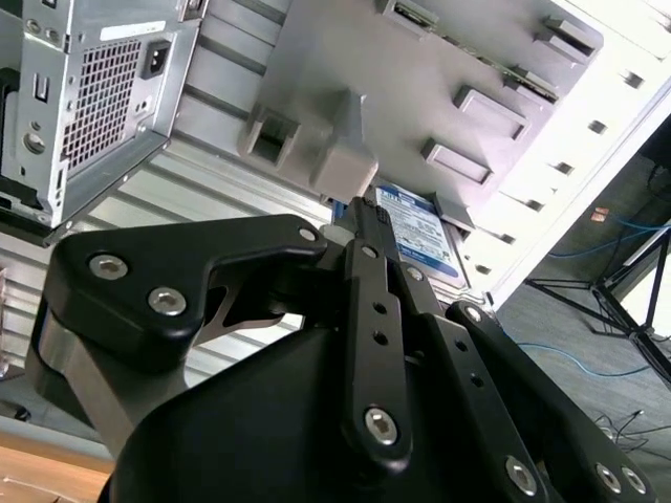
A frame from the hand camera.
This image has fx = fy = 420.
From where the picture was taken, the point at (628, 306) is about 1.30m away.
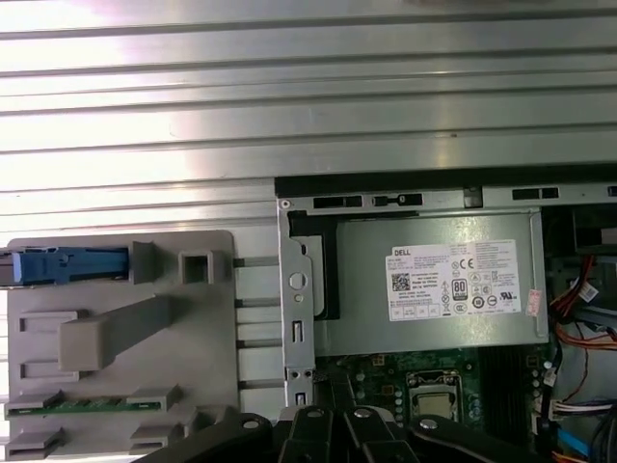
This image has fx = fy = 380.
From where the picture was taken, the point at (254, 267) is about 0.38m away.
